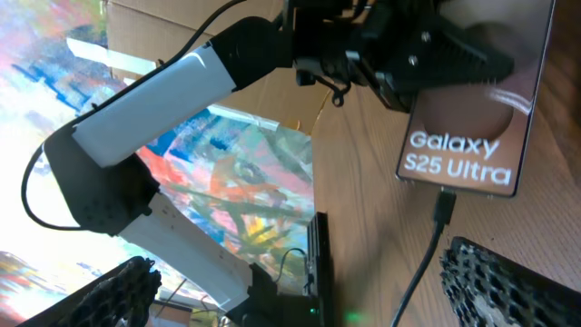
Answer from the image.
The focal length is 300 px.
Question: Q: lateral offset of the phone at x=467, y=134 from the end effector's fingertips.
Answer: From here, 119 mm to the right.

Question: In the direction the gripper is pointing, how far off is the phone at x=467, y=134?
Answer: 115 mm more.

